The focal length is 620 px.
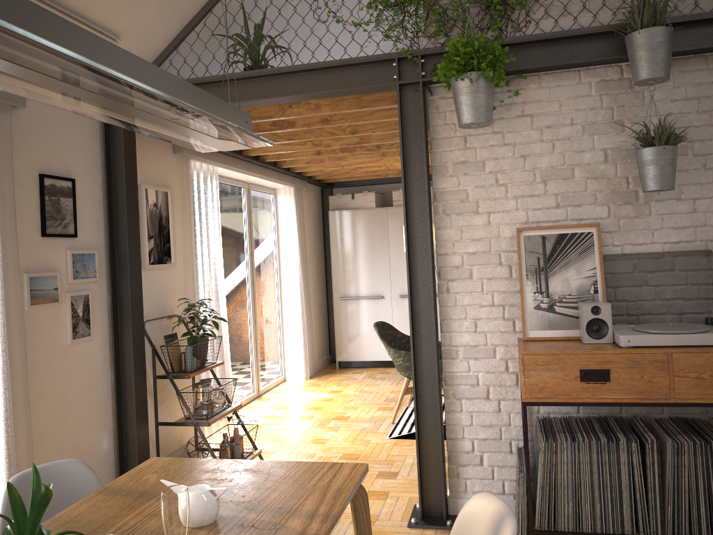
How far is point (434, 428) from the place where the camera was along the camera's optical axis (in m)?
3.32

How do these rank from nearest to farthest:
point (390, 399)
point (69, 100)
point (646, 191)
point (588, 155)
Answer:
point (69, 100) < point (646, 191) < point (588, 155) < point (390, 399)

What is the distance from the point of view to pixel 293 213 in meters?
7.05

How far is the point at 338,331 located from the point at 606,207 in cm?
504

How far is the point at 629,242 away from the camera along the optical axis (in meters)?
3.14

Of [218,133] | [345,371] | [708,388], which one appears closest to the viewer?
[218,133]

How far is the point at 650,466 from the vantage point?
270cm

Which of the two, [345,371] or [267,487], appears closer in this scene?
[267,487]

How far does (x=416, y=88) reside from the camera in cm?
336

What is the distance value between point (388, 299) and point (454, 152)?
447 centimetres

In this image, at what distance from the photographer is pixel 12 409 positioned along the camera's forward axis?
9.74ft

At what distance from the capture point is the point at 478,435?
3.31m

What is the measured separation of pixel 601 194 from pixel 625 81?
23.2 inches

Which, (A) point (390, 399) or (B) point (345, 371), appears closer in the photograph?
(A) point (390, 399)

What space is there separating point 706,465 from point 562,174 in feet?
4.90

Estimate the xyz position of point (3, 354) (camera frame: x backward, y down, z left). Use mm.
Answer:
(-2880, 530, 1650)

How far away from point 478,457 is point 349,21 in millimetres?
3575

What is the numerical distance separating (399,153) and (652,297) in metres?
3.39

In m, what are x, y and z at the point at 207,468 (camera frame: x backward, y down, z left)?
(-2.07, 0.76, 0.50)

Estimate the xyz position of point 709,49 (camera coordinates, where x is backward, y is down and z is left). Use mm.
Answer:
(-2996, -933, -1716)

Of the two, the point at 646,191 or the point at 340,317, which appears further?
the point at 340,317

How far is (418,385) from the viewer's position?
3346 mm

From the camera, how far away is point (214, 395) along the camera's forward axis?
4.27m
